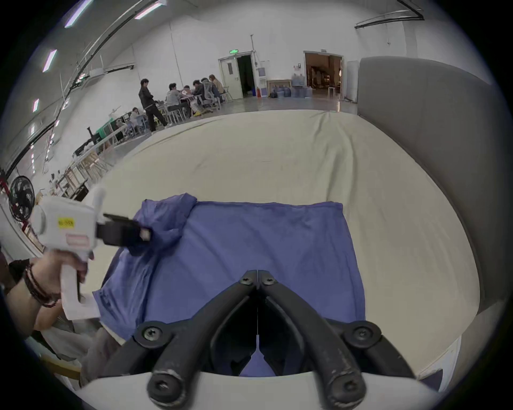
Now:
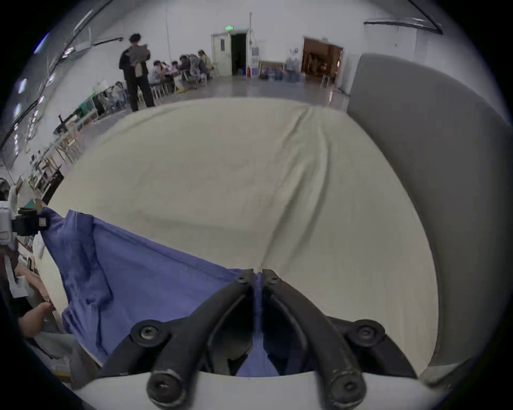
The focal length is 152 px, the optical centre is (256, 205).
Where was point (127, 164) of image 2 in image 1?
[176, 161]
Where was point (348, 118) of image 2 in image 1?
[361, 119]
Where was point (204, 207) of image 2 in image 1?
[266, 179]
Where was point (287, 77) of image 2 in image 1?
[296, 93]
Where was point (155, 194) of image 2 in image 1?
[216, 176]
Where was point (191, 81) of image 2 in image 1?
[206, 104]
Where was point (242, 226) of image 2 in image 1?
[302, 187]
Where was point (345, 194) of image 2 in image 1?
[371, 166]
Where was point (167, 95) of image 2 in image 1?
[184, 120]
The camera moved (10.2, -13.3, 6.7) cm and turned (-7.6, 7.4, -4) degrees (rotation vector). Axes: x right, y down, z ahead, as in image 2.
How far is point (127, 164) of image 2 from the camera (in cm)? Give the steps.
Same point in image 1: (176, 161)
Lens distortion: too large to triangulate
Estimated depth: about 44.6 cm
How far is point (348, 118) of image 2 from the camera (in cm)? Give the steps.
Same point in image 1: (361, 119)
Lens distortion: too large to triangulate
Estimated depth: about 77.2 cm
